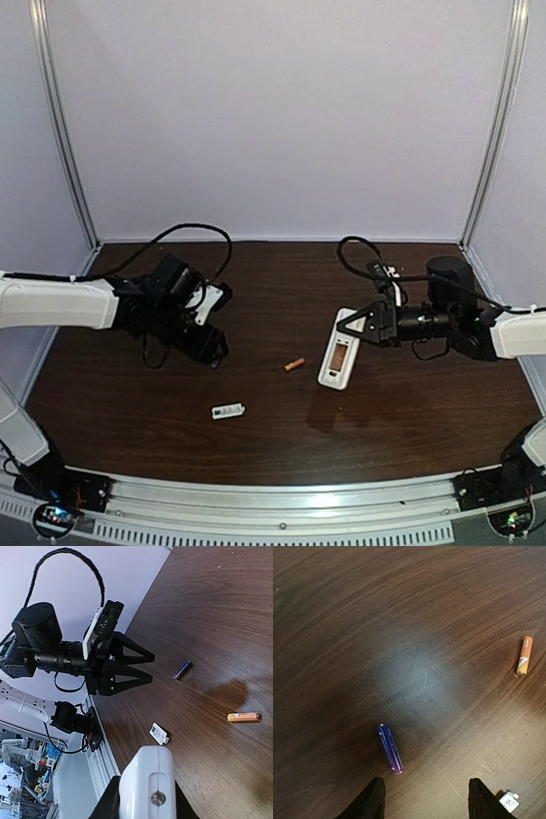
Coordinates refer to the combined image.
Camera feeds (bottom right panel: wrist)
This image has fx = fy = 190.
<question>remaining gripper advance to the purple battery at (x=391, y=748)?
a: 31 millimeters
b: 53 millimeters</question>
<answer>b: 53 millimeters</answer>
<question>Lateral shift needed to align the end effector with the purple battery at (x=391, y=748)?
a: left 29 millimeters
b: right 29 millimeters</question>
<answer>a: left 29 millimeters</answer>
